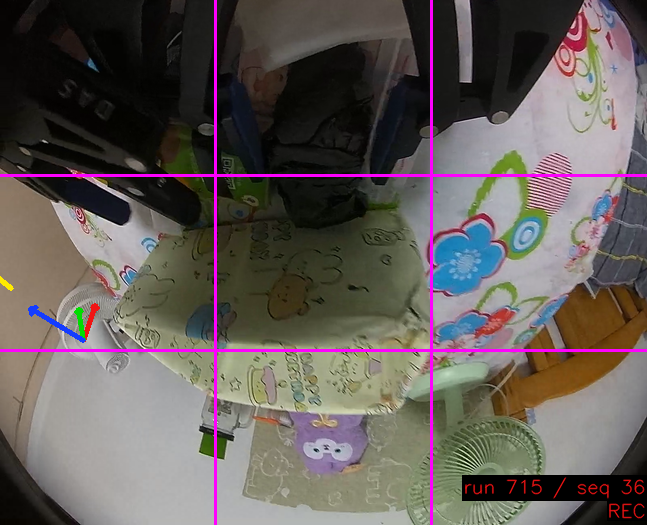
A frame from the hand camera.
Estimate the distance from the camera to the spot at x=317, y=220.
131 mm
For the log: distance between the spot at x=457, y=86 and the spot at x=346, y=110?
49 mm
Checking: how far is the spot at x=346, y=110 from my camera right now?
91 mm
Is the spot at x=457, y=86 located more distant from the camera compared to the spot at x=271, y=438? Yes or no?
no
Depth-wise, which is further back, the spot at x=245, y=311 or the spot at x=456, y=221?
the spot at x=456, y=221
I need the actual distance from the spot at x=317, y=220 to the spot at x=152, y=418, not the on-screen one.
760 mm
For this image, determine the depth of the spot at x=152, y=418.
445 mm
